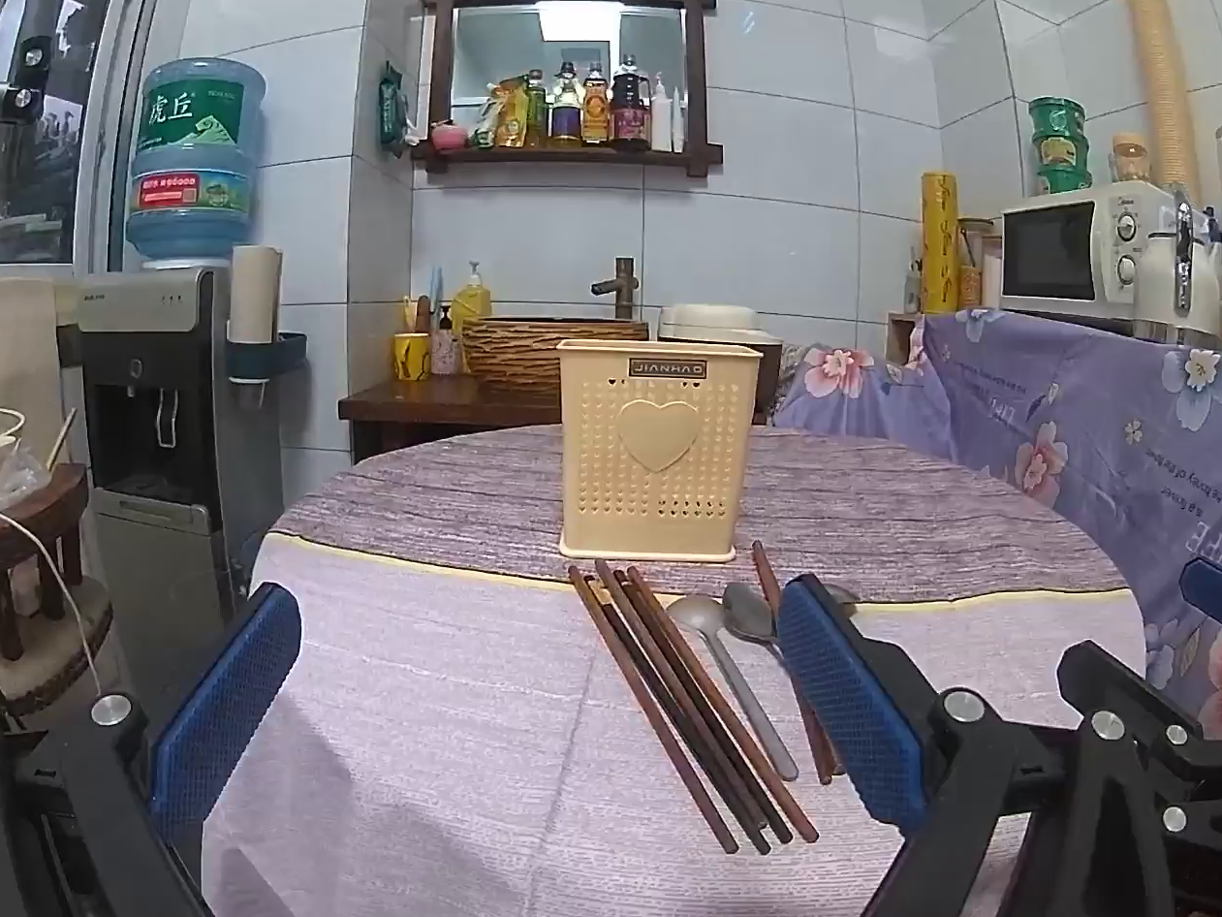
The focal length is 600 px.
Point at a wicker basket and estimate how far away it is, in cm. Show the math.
Pixel: (507, 352)
Opposite edges: (554, 394), (556, 319)
Span in pixels = √((556 - 554)² + (394 - 319)²) = 75 px
Real span ≈ 13.6 cm
Distance from the camera = focal length · real span / span in pixels = 600 · 13.6 / 75 = 108.8 cm
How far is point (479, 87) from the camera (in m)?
1.39
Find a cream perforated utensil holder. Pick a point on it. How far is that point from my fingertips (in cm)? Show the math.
Where the fingertips would meet: at (537, 568), depth ≈ 13.1 cm
Cream perforated utensil holder: at (658, 417), depth ≈ 39.9 cm
Forward = object depth - fingertip depth = 39.9 - 13.1 = 26.8 cm
Right of the fingertips ≈ 8.2 cm
Down from the fingertips ≈ -3.2 cm
Straight-line distance = √(forward² + right² + down²) = √(26.8² + 8.2² + (-3.2)²) = 28.2 cm
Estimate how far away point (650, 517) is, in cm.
41.7
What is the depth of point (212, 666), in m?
0.07
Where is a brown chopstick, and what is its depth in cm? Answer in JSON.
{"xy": [577, 579], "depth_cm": 38.1}
